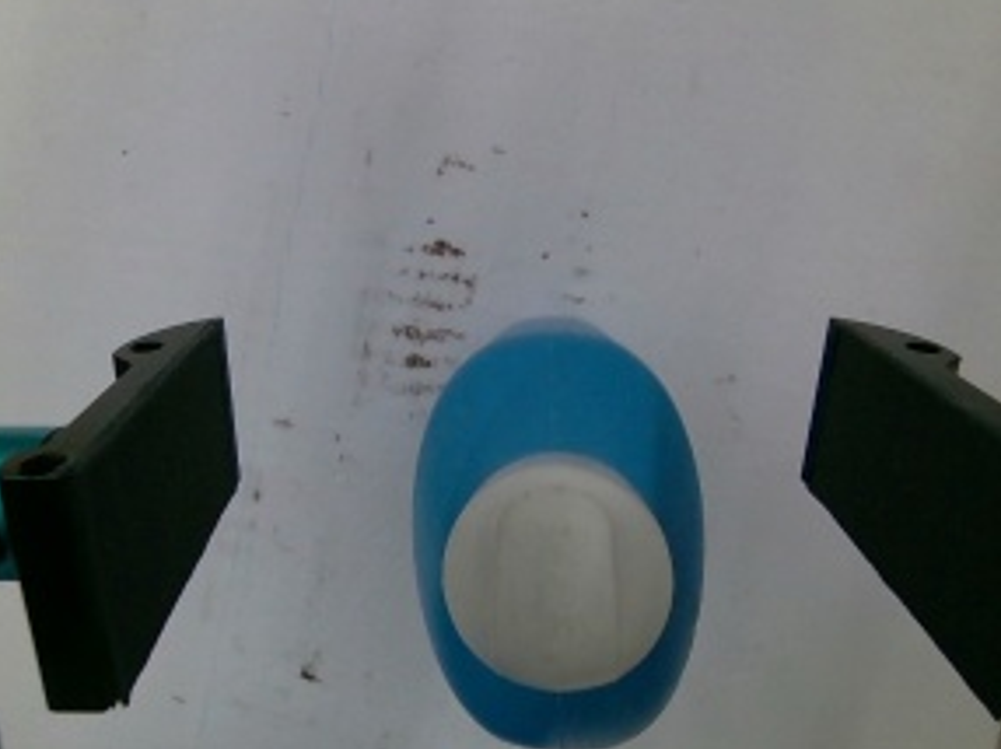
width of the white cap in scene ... 3.1 cm
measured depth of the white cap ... 10.1 cm
